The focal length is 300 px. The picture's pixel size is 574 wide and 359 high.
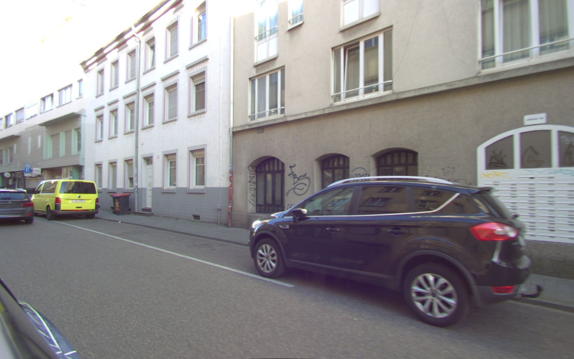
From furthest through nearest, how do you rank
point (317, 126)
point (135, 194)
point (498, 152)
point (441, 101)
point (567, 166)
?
point (135, 194) → point (317, 126) → point (441, 101) → point (498, 152) → point (567, 166)

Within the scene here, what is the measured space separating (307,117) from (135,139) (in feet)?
36.7

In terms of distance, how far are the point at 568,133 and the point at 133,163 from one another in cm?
1687

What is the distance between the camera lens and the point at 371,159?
7.29m

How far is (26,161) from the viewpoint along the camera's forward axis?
89.8 feet

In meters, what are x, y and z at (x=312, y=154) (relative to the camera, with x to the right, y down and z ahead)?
(0.86, -0.67, 8.44)

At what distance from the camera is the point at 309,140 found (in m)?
8.53

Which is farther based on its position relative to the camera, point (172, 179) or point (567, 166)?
point (172, 179)

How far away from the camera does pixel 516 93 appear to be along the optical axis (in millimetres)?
5395

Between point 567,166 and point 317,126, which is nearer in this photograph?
point 567,166

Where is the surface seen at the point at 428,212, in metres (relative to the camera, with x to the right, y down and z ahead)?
(1.75, 0.39, 3.58)

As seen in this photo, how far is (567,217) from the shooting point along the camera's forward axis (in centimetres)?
495

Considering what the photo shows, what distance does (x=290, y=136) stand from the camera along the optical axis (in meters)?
9.04

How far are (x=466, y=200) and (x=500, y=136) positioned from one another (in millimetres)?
3068

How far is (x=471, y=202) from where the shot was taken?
3.32m

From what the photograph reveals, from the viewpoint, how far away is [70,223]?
13175 millimetres

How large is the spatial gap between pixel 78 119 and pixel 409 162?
73.9 ft

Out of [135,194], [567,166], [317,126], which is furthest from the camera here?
[135,194]

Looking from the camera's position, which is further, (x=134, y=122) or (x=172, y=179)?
(x=134, y=122)

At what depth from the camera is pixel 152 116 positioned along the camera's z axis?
16.1 m

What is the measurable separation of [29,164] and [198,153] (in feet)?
79.2

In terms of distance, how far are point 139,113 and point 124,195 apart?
4.27 meters

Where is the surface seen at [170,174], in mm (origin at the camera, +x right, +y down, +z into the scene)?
(-5419, -202, 14419)
